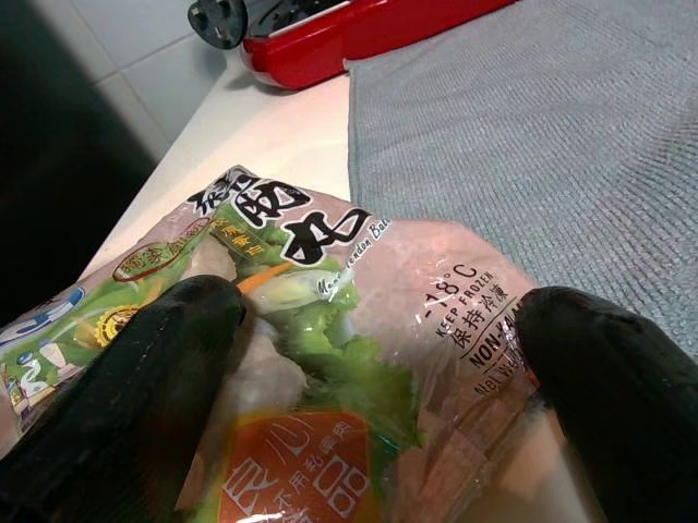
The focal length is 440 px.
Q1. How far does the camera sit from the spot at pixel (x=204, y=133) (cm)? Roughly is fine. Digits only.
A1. 36

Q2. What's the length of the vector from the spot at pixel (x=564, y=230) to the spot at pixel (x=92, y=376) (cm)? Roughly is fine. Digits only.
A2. 12

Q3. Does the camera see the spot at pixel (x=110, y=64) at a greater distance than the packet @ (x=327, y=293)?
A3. Yes

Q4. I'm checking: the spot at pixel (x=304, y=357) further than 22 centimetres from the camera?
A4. No

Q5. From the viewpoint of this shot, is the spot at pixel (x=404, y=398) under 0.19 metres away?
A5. Yes

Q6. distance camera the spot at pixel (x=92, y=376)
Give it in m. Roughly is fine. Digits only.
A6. 0.06

